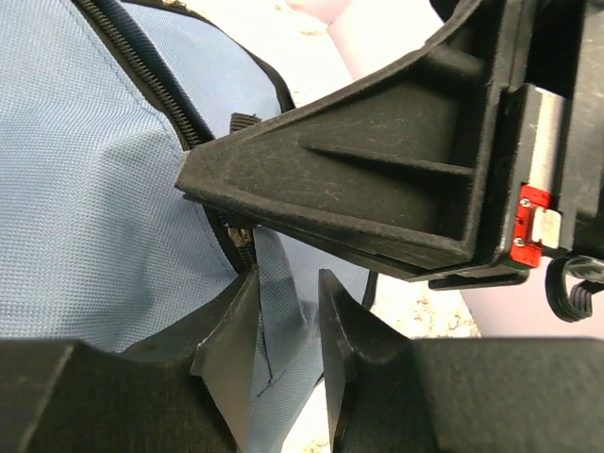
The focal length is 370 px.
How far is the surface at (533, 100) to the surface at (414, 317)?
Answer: Approximately 473 millimetres
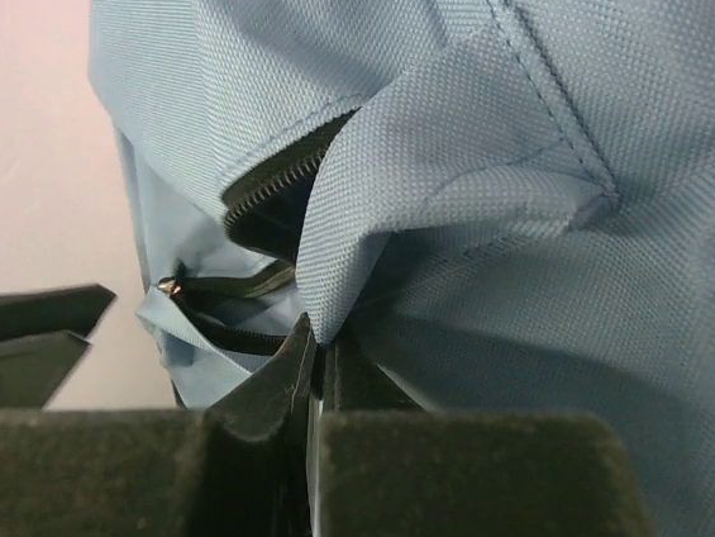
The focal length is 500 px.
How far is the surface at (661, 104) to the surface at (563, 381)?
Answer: Approximately 54 millimetres
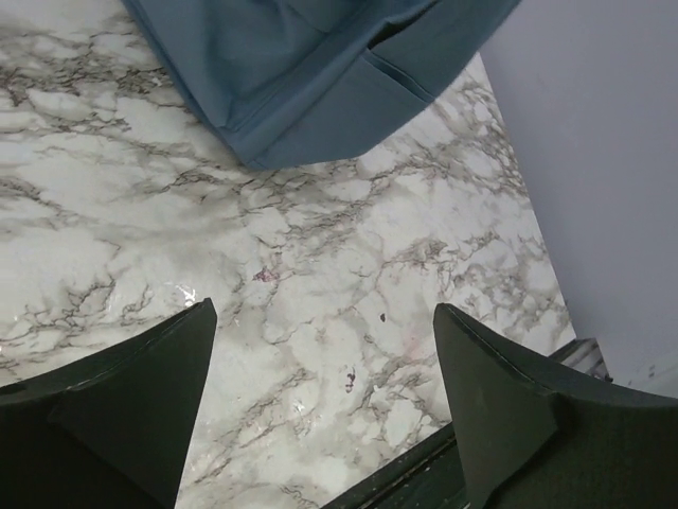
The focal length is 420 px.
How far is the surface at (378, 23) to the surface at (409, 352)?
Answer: Approximately 341 millimetres
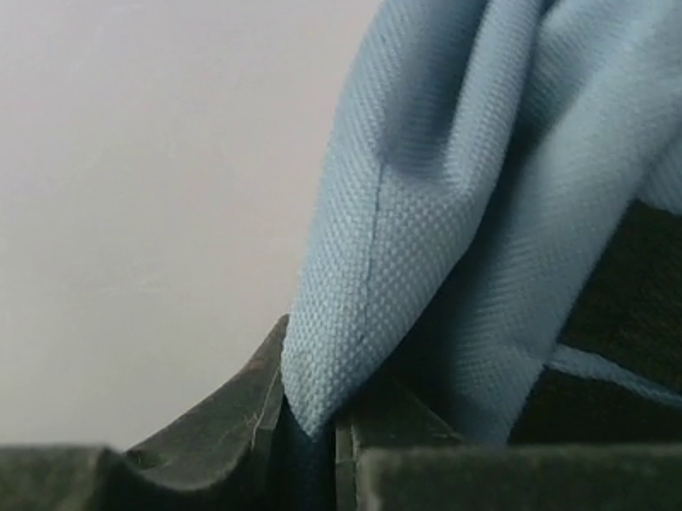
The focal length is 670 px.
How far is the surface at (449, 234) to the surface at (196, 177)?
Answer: Approximately 586 millimetres
